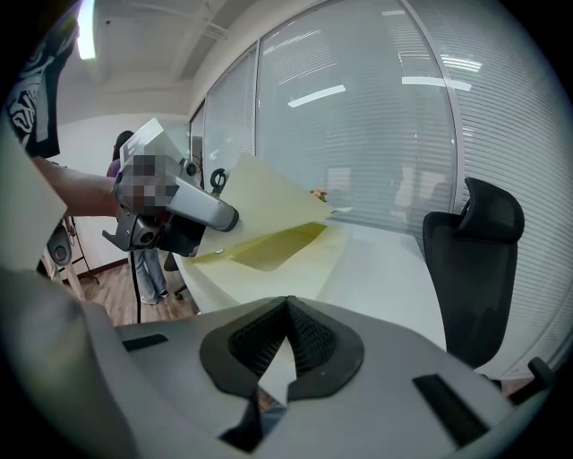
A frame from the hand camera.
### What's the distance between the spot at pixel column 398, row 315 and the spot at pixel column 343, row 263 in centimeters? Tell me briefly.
Best guess: 15.7 centimetres.

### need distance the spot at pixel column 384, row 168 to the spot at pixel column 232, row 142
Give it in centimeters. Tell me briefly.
117.4 centimetres or so.

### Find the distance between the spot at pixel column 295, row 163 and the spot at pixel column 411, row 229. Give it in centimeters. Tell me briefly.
My estimate is 64.1 centimetres.

